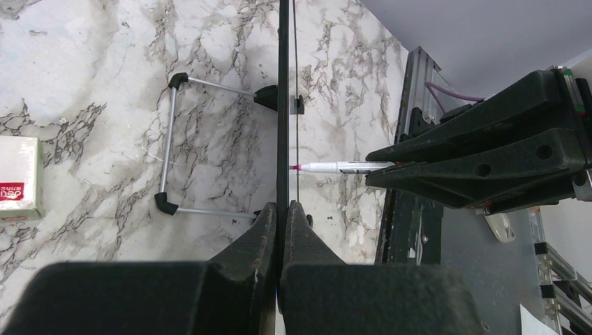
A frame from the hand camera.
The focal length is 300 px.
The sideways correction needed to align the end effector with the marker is 5 centimeters right.
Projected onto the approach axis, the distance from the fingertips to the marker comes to 7 centimeters.
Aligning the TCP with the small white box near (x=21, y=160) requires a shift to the left.
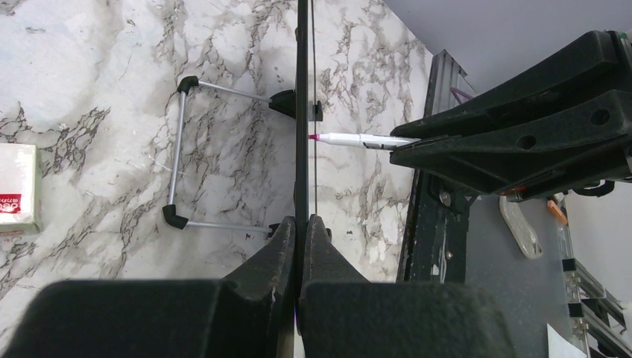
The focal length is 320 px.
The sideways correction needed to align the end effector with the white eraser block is 18 centimeters left.
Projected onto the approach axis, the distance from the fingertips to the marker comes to 8 centimeters.
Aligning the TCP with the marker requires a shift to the right.
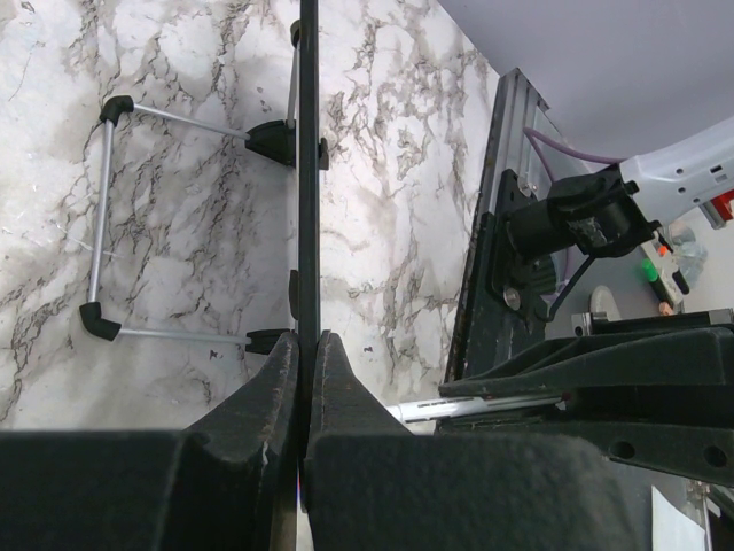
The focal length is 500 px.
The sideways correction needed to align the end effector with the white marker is 6 centimeters right.
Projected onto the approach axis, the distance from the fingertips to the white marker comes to 3 centimeters.
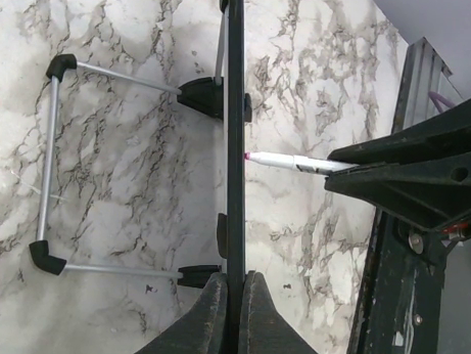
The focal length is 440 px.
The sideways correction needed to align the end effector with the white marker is 4 centimeters right.
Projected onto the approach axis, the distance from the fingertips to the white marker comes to 13 centimeters.
